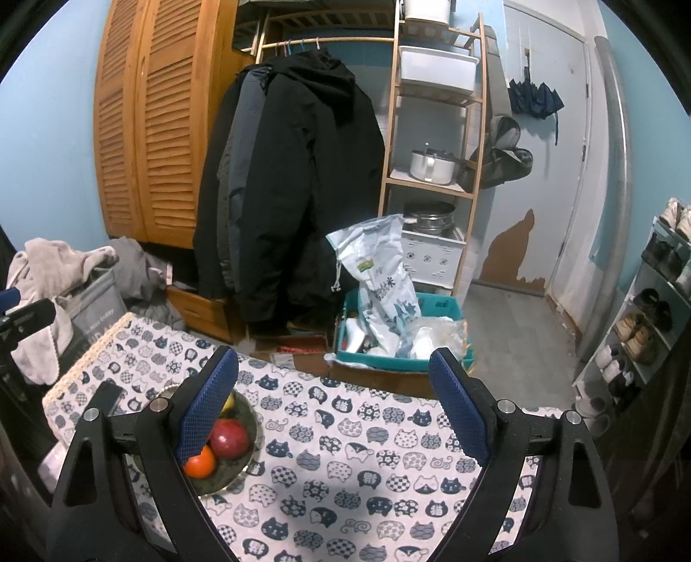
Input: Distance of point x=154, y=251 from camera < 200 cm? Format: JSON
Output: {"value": true}
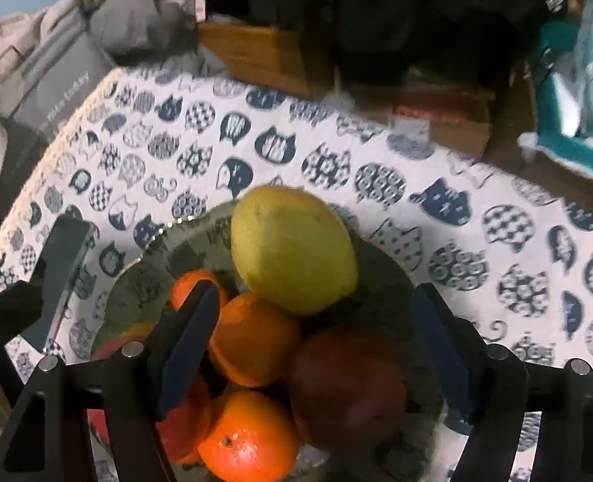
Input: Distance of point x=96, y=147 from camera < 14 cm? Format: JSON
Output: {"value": false}
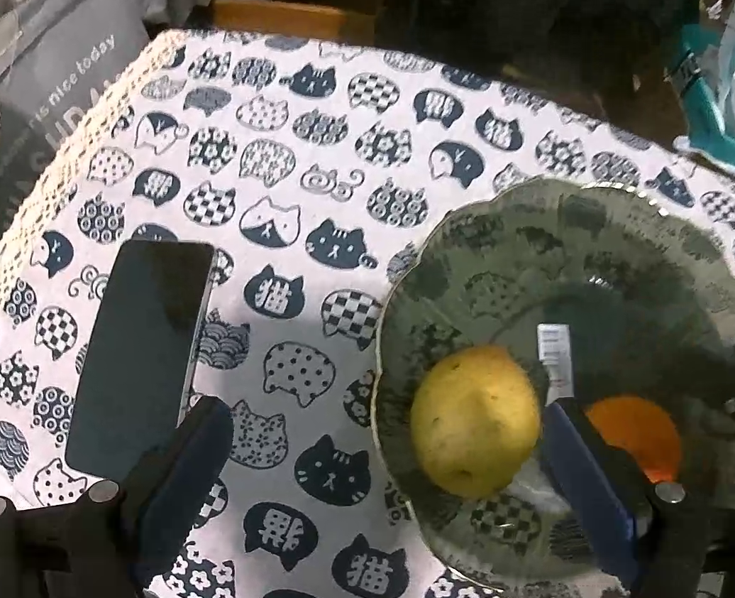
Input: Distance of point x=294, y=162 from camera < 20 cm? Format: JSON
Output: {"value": false}
